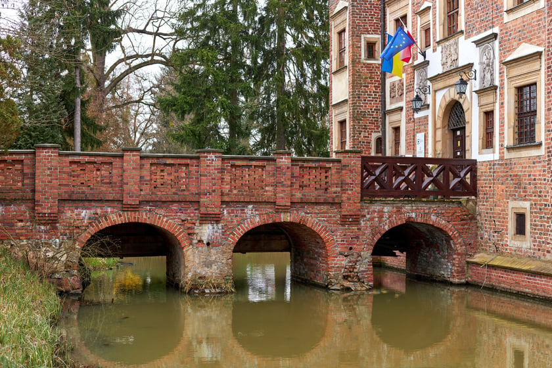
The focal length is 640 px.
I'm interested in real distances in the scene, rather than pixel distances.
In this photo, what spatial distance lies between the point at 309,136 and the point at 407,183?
12523 mm

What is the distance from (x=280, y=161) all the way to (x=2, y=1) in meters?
7.66

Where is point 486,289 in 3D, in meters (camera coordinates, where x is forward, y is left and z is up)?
(16.56, -5.44, -2.72)

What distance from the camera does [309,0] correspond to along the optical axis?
28234 mm

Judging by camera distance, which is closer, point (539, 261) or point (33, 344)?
point (33, 344)

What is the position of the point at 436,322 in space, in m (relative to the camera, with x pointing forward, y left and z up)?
(12.97, -3.24, -2.81)

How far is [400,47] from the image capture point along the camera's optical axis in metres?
19.2

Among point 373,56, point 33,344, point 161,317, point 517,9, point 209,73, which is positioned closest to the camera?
point 33,344

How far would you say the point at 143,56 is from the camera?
1232 inches

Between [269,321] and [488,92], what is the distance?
8.59 m

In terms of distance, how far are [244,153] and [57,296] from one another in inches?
812

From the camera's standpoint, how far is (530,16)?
15367 millimetres

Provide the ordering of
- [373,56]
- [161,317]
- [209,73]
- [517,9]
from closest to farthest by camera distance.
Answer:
[161,317], [517,9], [373,56], [209,73]

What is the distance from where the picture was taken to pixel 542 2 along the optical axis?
1488 cm

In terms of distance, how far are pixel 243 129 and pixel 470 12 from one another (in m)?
16.0

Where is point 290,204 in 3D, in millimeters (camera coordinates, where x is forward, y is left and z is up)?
(16094, -371, -519)

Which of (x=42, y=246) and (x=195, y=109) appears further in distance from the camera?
(x=195, y=109)

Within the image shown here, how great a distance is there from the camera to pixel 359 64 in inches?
886

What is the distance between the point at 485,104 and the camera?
1705 centimetres

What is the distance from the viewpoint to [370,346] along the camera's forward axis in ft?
36.4

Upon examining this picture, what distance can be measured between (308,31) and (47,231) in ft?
58.7

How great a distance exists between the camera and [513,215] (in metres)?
16.1

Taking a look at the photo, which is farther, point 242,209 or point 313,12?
point 313,12
